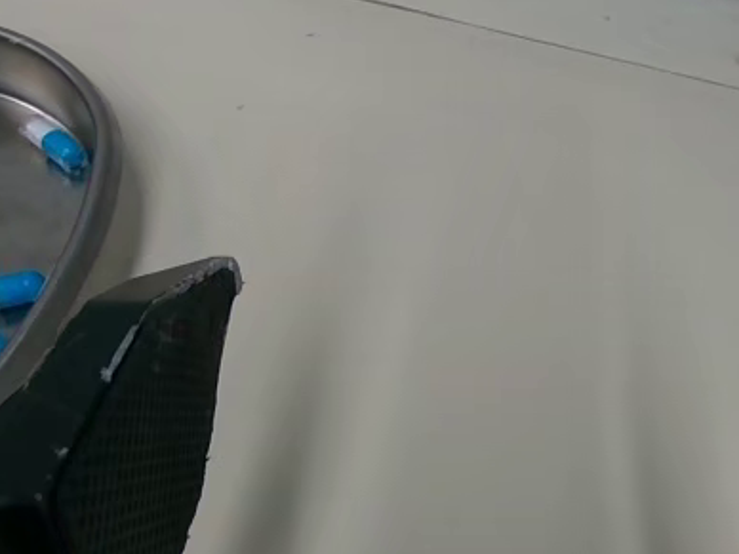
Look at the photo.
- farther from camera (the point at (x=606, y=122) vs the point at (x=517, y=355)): The point at (x=606, y=122).
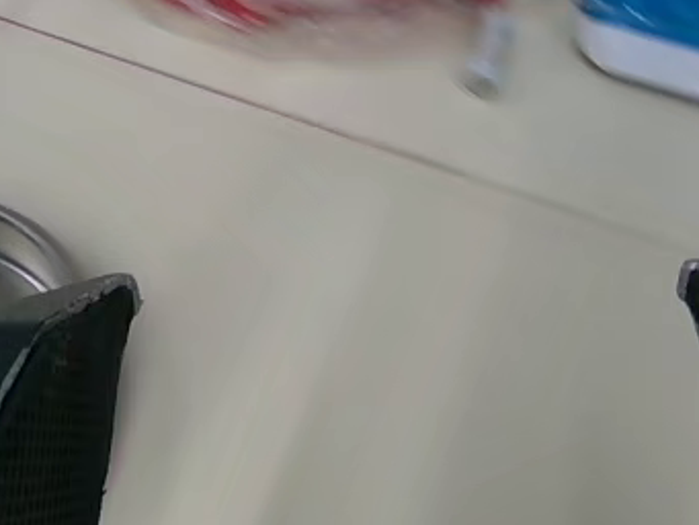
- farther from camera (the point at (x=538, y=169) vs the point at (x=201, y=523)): The point at (x=538, y=169).
